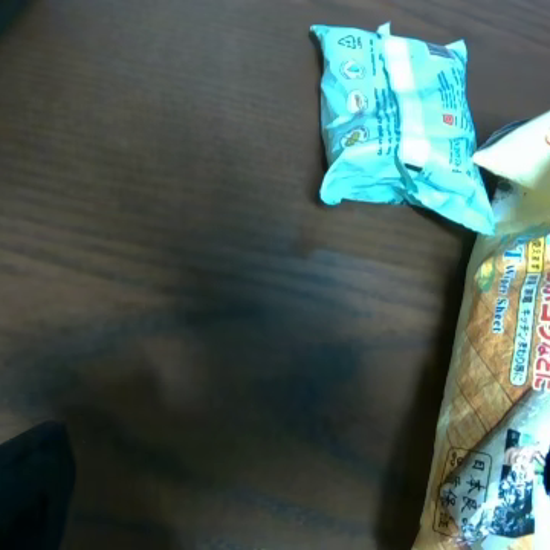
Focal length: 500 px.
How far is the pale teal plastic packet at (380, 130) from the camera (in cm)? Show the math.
Actual span ≈ 6.8 cm
Edge pixels: (322, 134), (472, 126)
Apparent span = √((472 − 322)² + (134 − 126)²) = 150 px
Depth = focal length × actual span ÷ apparent span = 500 × 6.8 ÷ 150 = 22.7 cm
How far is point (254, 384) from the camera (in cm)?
19.0
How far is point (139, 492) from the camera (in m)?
0.168
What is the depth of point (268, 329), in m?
0.199
